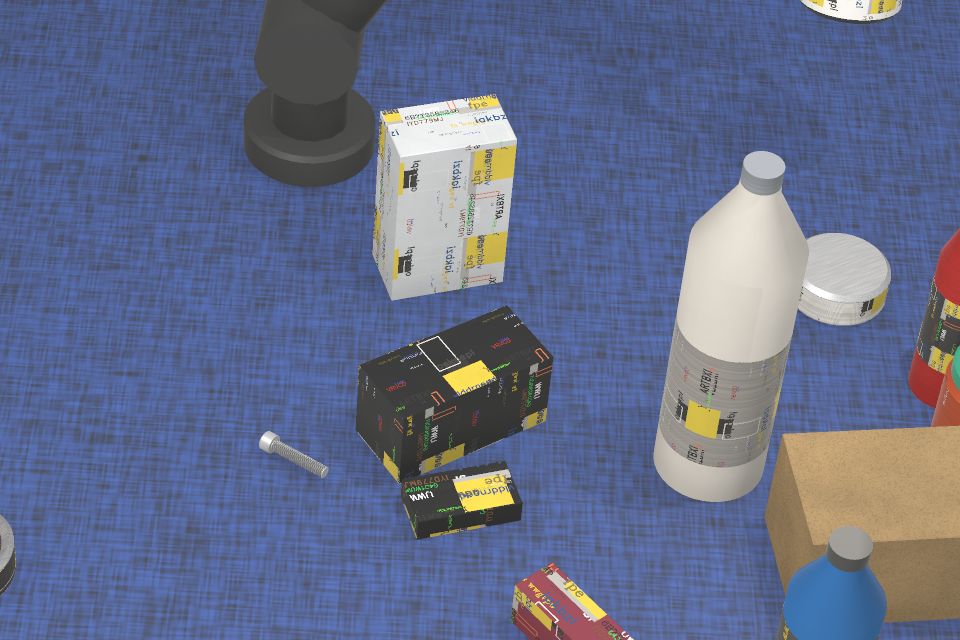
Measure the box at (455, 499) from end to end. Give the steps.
Physical span ≈ 8.7 cm
Opposite edges: (406, 509), (516, 489)
Apparent span = sqrt((516 - 406)^2 + (509 - 489)^2) = 112 px
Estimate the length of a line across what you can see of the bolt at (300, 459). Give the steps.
Physical span ≈ 6.1 cm
Opposite edges: (261, 437), (326, 474)
Apparent span = sqrt((326 - 261)^2 + (474 - 437)^2) = 75 px
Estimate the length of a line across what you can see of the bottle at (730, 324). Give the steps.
Physical span ≈ 8.7 cm
Opposite edges: (676, 314), (791, 337)
Apparent span = sqrt((791 - 676)^2 + (337 - 314)^2) = 117 px
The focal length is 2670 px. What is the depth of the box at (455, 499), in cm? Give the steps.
Distance from the camera = focal length * physical span / apparent span = 2670 * 8.7 / 112 = 207.4 cm
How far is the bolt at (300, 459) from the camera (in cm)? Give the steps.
Distance from the camera = focal length * physical span / apparent span = 2670 * 6.1 / 75 = 217.2 cm
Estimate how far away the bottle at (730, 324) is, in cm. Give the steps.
Distance from the camera = focal length * physical span / apparent span = 2670 * 8.7 / 117 = 198.5 cm
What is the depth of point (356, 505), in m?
2.053
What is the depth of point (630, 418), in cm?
213.9
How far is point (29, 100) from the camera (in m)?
2.368
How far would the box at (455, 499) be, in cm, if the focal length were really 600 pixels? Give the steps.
Distance from the camera = focal length * physical span / apparent span = 600 * 8.7 / 112 = 46.6 cm
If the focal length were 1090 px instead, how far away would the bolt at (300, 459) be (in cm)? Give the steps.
Distance from the camera = focal length * physical span / apparent span = 1090 * 6.1 / 75 = 88.7 cm
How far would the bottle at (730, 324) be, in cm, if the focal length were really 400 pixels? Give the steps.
Distance from the camera = focal length * physical span / apparent span = 400 * 8.7 / 117 = 29.7 cm
